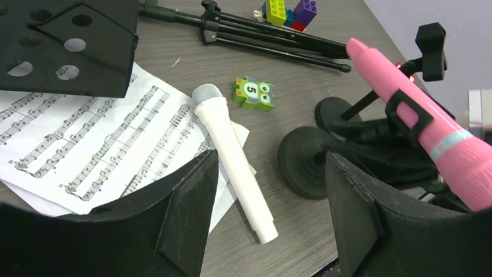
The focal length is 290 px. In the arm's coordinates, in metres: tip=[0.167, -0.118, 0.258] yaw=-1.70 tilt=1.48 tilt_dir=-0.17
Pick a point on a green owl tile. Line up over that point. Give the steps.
Green owl tile: pixel (253, 93)
Where the gripper would land: (178, 242)
Error right in the picture ~ 0.074 m
Error up in the picture ~ 0.235 m
Picture right, in the arm's axes = (cos(yaw), sin(yaw)) = (cos(-1.70), sin(-1.70)) = (-0.129, -0.992)
Picture up, in the arm's axes = (-sin(yaw), cos(yaw)) = (0.992, -0.129)
Move = error right * picture right + error up * picture up = 0.074 * (-0.129, -0.992) + 0.235 * (0.992, -0.129) = (0.224, -0.104) m
Target = tip + move = (0.167, -0.118) + (0.224, -0.104) = (0.391, -0.222) m
Distance to move = sqrt(0.224**2 + (-0.104)**2) = 0.247 m
Lined up to begin with (within 0.02 m)? 0.247 >= 0.02, so no
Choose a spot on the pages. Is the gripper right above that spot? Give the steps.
Pages: pixel (94, 138)
Where the gripper would land: (178, 242)
Error right in the picture ~ -0.121 m
Error up in the picture ~ 0.106 m
Picture right, in the arm's axes = (cos(yaw), sin(yaw)) = (cos(-1.70), sin(-1.70)) = (-0.129, -0.992)
Picture up, in the arm's axes = (-sin(yaw), cos(yaw)) = (0.992, -0.129)
Move = error right * picture right + error up * picture up = -0.121 * (-0.129, -0.992) + 0.106 * (0.992, -0.129) = (0.121, 0.106) m
Target = tip + move = (0.167, -0.118) + (0.121, 0.106) = (0.288, -0.012) m
Distance to move = sqrt(0.121**2 + 0.106**2) = 0.161 m
Lined up (within 0.02 m)? 0.161 >= 0.02, so no
